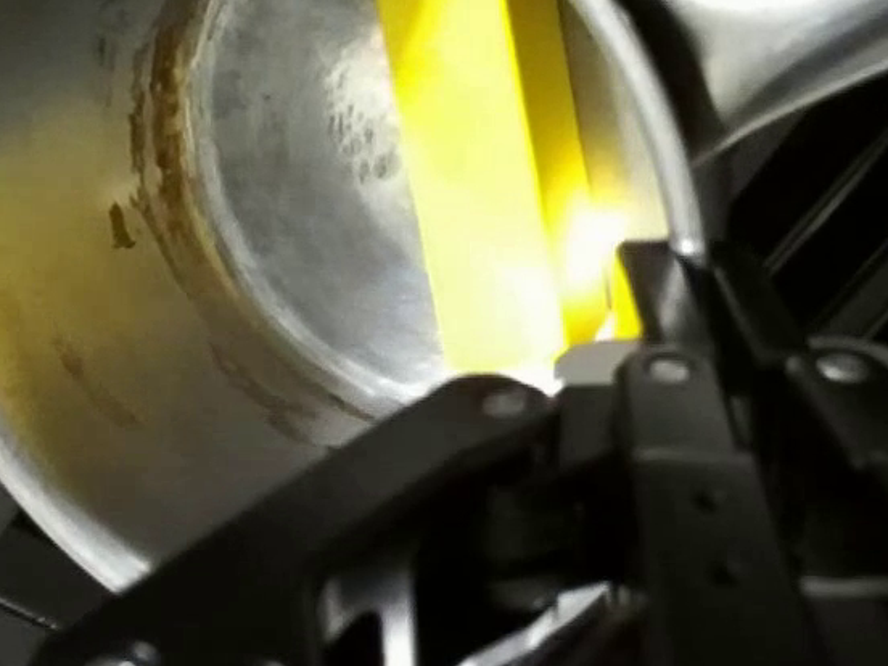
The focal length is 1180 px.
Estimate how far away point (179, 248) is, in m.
0.263
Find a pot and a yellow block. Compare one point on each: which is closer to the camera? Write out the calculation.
Pot: pixel (152, 203), depth ≈ 25.9 cm
Yellow block: pixel (515, 254), depth ≈ 22.7 cm
Compare the depths: 22.7 < 25.9
Closer to the camera: yellow block
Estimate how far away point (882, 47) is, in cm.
17.1
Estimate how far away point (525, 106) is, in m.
0.218
